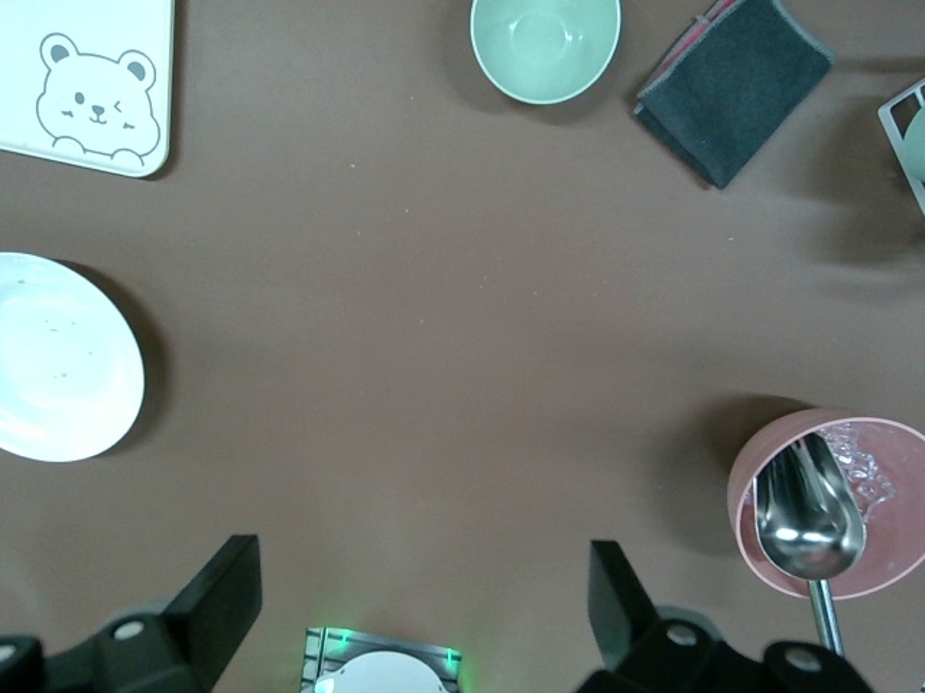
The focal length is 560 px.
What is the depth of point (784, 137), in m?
0.52
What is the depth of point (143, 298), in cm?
57.8
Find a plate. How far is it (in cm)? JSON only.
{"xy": [72, 371], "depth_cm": 59.5}
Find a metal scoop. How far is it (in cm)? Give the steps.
Location: (811, 527)
Endpoints: (780, 567), (863, 526)
Span in the image = √((863 - 780)² + (567 - 526)²) = 93 px
Real span ≈ 8.7 cm
Distance = focal length · real span / span in the image = 560 · 8.7 / 93 = 52.4 cm
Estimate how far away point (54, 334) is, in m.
0.58
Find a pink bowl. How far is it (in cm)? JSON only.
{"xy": [893, 552], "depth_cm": 56.7}
